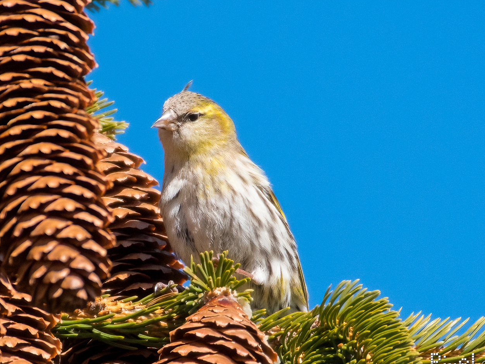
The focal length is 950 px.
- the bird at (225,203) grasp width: 4.2 cm.
